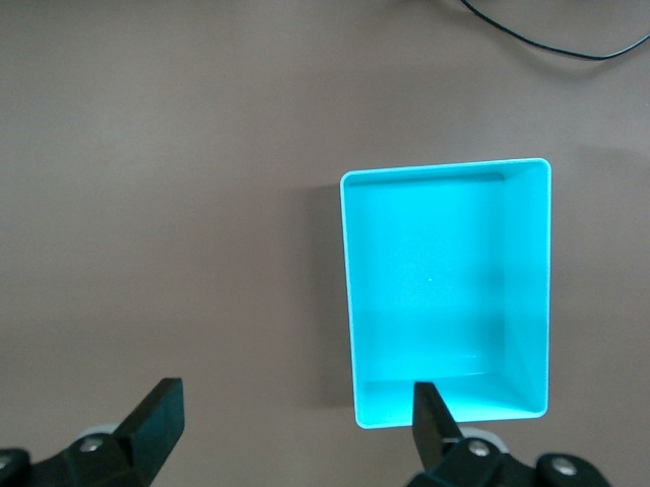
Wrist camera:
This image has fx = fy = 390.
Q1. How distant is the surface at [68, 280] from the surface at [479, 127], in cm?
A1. 62.7 centimeters

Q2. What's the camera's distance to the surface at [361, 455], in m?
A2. 0.608 meters

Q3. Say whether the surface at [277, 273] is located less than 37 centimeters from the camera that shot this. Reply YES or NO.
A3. NO

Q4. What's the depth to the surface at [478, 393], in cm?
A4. 54.4 centimeters

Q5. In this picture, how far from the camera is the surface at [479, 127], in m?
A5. 0.535 meters

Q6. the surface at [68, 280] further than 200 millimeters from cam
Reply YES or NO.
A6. YES

